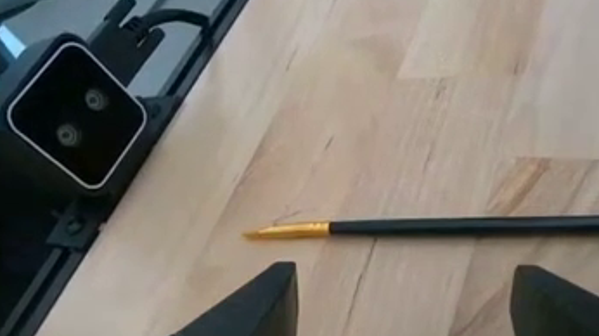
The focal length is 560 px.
Q: Based on this photo, what's the distance between point [577, 229] and point [139, 260] (inches)? A rough figure will do.
A: 6
Q: From where this photo was taken, how far away is point [577, 229] (inches)? A rough figure will do.
A: 5
Q: How much distance separates the camera from point [257, 12] (inches)? A rough figure will do.
A: 11
Q: Give me the range from the camera to point [224, 130]. (Unit: inches) A rough figure will do.
A: 9
Q: Could you estimate how far point [442, 151] is from the camera (inches)? A rough figure will do.
A: 7
Q: Range to point [447, 329] (inches)? A rough figure will do.
A: 5
Q: Who's farther from the camera here, point [139, 260] or point [471, 321]?
A: point [139, 260]
Q: I need the actual distance from point [224, 130] to point [447, 329], not the on-screen one. (Unit: inches) A rough figure will do.
A: 5
